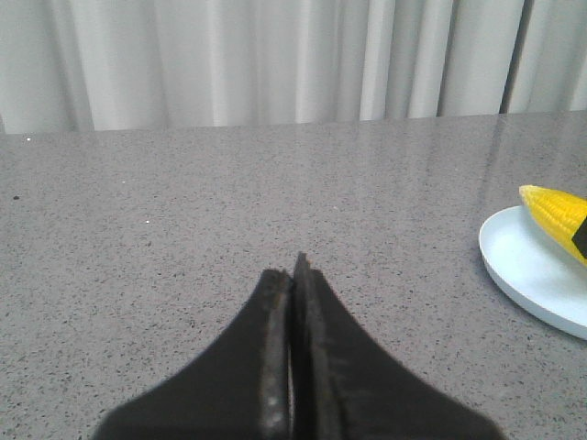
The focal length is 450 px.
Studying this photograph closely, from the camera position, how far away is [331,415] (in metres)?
0.065

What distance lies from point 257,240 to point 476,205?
24.7 centimetres

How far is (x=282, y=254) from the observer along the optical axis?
416 millimetres

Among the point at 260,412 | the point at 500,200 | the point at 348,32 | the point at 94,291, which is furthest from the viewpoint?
the point at 348,32

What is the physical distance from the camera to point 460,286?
37.8 centimetres

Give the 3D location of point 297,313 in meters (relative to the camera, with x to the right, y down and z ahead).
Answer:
(0.001, 0.027, 0.107)

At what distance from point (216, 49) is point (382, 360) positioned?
0.652 meters

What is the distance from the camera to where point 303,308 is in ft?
0.335

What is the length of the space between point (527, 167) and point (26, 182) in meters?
0.624

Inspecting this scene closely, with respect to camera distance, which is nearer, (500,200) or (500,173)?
(500,200)

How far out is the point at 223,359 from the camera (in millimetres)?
75

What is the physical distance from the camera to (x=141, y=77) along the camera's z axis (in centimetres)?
68.3

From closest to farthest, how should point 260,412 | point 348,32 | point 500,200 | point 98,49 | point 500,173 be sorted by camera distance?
point 260,412, point 500,200, point 500,173, point 98,49, point 348,32

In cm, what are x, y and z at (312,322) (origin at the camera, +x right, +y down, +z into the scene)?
(0.4, 2.5, 9.1)

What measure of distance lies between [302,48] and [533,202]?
409mm

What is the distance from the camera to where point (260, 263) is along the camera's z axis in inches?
15.91

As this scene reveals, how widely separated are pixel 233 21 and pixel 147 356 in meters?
0.503

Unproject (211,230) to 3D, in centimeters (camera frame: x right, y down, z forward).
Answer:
(-8.3, 3.1, 45.2)

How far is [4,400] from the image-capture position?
11.08 inches

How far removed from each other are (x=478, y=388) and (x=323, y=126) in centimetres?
50.0

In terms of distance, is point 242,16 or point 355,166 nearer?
point 355,166

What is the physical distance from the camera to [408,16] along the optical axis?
2.287ft

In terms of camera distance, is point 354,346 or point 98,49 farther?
point 98,49
